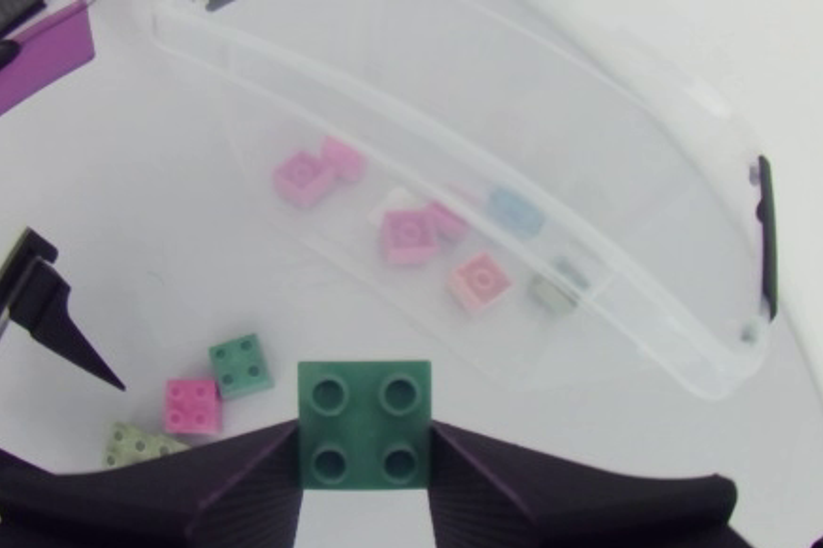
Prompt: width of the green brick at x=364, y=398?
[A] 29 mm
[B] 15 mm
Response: A

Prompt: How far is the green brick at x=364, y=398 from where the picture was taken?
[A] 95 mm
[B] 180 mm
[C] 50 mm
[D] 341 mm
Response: A

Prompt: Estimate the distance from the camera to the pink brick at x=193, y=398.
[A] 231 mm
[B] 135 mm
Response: A

